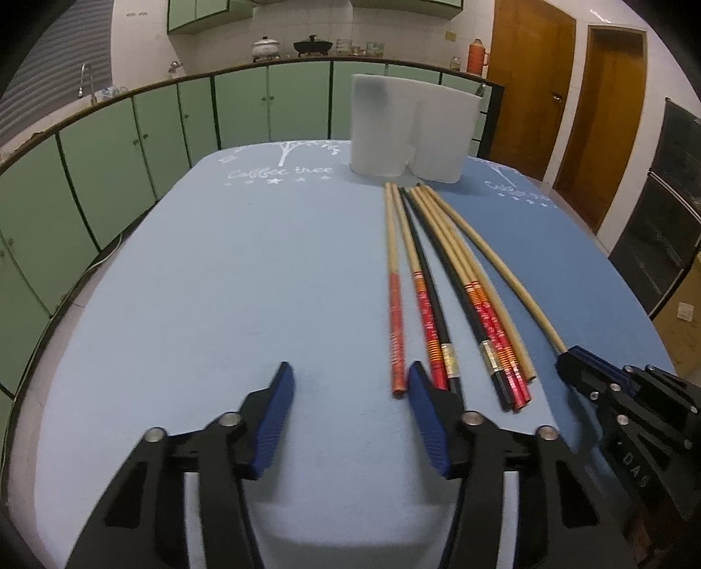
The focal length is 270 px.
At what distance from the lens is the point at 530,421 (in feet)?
0.351

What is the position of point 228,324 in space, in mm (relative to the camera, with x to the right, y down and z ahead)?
(-69, 15, 142)

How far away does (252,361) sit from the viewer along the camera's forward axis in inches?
5.00

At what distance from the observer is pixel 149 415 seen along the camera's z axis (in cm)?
9.8

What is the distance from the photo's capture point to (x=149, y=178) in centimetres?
108.7

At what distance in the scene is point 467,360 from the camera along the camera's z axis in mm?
133

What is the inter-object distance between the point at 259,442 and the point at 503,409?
0.116m

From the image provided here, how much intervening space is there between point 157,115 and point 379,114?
160.1 centimetres

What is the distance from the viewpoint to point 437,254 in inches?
7.61

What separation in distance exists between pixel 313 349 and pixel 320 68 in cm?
195.9

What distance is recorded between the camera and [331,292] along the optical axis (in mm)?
162

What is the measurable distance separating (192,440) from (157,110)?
1777mm

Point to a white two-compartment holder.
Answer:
(412,131)

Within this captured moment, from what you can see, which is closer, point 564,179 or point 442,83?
point 442,83

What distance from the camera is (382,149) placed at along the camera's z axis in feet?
0.871

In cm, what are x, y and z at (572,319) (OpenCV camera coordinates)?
(17.5, 1.7, 15.6)

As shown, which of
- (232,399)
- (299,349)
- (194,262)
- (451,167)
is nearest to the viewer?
(232,399)

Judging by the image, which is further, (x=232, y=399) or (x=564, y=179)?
(x=564, y=179)
